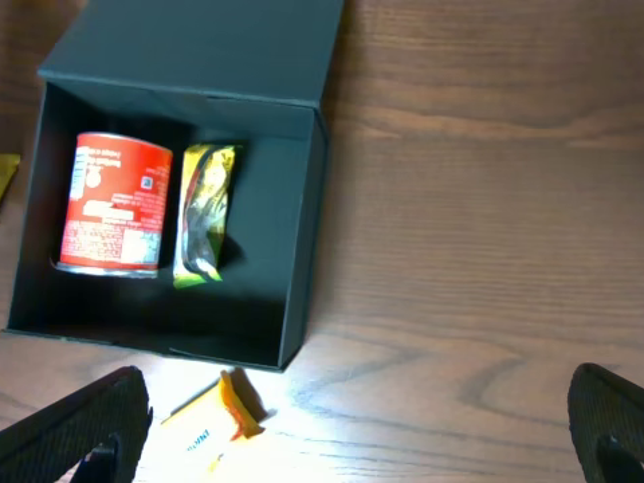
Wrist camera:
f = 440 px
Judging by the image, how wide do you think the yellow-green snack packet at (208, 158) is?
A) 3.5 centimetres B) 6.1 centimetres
A)
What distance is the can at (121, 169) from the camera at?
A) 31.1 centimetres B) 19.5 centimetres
A)
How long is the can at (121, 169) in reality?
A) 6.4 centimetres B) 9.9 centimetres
B)
